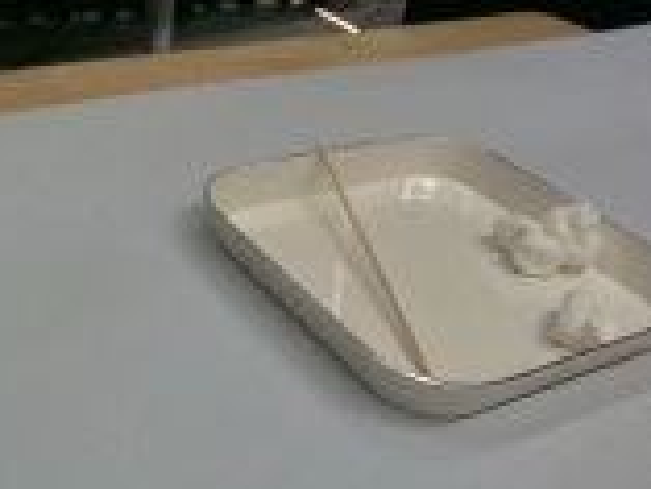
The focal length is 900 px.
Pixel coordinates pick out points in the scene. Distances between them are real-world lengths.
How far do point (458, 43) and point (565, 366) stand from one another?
1.333ft

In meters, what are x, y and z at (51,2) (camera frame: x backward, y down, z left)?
(-2.216, -0.612, 0.690)

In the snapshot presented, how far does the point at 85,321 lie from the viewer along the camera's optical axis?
0.986ft

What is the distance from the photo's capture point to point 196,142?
435 mm

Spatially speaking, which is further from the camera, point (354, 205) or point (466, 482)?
point (354, 205)

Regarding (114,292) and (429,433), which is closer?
(429,433)

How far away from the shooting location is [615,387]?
326 mm

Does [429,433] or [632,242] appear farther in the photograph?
[632,242]

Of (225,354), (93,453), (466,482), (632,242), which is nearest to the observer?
(93,453)

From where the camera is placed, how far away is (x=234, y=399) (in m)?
0.281

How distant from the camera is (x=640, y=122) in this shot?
21.65 inches

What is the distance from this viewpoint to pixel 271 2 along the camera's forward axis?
2603 mm

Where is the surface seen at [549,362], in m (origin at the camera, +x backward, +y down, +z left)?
(-0.301, 0.038, -0.069)

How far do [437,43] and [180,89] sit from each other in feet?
0.799

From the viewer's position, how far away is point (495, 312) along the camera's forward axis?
13.78 inches

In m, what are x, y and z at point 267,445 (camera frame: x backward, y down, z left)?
(-0.267, 0.060, 0.018)

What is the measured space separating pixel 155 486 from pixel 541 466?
11.8 centimetres

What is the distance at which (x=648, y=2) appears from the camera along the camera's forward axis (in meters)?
1.172

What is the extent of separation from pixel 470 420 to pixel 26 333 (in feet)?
0.483

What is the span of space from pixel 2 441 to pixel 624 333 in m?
0.229

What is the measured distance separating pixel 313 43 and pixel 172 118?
0.202 metres

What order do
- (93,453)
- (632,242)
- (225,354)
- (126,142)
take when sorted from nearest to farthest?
1. (93,453)
2. (225,354)
3. (632,242)
4. (126,142)

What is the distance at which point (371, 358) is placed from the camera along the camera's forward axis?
11.28 inches
